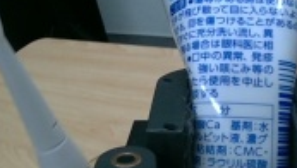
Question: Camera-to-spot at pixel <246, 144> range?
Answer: About 79 mm.

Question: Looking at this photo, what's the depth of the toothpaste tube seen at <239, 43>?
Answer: 81 mm, roughly.

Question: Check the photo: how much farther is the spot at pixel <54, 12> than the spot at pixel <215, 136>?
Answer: 1472 mm, approximately.

